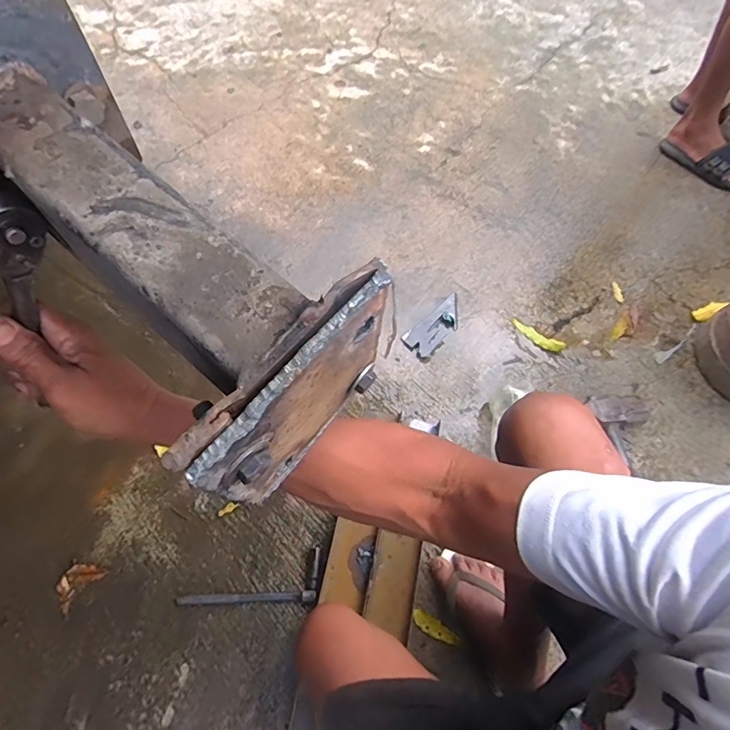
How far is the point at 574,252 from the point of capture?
1.113 metres

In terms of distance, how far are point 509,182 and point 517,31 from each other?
0.752 metres

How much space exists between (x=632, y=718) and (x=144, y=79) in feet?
5.997

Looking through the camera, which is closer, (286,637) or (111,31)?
(286,637)

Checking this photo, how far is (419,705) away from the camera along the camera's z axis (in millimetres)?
496

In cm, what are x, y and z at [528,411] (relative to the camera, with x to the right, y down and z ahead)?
(17.8, 5.1, 49.7)

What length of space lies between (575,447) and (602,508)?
234 mm

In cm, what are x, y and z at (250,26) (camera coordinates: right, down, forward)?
(-40.1, -118.5, 160.2)

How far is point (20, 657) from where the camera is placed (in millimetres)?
702

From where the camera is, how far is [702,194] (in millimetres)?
1156

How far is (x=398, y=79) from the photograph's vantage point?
1466mm

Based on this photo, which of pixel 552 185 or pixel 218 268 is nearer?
pixel 218 268

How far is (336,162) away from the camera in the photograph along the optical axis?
1.284 meters

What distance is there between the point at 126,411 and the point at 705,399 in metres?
1.023

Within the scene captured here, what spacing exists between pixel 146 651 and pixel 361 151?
1259mm

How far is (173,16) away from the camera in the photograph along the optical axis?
1.586 meters

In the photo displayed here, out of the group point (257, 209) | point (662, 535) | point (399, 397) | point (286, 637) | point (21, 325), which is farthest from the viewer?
point (257, 209)

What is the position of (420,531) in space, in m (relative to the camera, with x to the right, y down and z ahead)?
(0.043, 0.129, 0.353)

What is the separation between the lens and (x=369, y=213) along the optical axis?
1.189 metres

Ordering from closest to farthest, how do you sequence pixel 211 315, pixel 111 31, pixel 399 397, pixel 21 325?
1. pixel 211 315
2. pixel 21 325
3. pixel 399 397
4. pixel 111 31

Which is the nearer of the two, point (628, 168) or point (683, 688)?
point (683, 688)

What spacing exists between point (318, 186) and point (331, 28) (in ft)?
2.520

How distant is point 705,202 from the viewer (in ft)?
3.736
